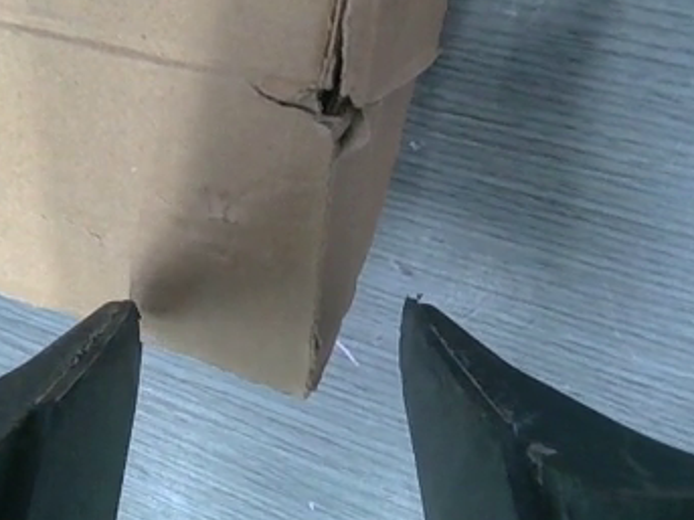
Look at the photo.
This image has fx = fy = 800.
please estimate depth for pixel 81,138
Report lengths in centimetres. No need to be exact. Approximately 14 centimetres.
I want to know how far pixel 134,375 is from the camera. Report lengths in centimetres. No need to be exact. Estimated at 15 centimetres.
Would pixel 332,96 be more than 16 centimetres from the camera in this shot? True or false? false
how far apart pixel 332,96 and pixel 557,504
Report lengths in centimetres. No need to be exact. Best guess: 7 centimetres.
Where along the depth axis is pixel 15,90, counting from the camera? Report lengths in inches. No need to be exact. Its depth is about 5 inches.
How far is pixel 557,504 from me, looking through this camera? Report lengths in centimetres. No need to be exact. 7 centimetres.
